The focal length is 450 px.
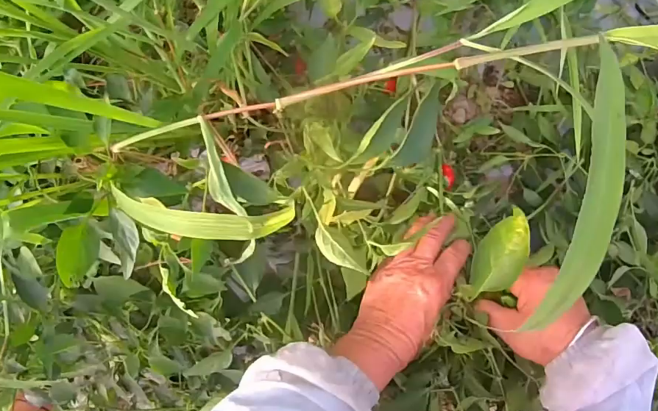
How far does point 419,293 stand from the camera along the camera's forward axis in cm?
37.0

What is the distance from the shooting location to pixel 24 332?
37.0 cm

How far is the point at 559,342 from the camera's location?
0.304 meters

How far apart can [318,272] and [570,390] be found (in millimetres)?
284

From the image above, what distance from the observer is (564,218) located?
0.521m

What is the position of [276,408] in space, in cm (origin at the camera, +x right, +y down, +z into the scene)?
(-3.8, 14.4, 29.7)

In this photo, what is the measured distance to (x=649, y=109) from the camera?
1.509 ft

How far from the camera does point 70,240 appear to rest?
250 mm

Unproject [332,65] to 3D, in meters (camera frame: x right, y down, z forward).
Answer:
(0.003, -0.117, 0.366)

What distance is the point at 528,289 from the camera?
13.07 inches

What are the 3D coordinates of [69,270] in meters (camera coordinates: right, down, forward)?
(-0.159, 0.038, 0.242)

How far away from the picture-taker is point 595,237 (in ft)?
0.408

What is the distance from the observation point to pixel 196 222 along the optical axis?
0.209 meters
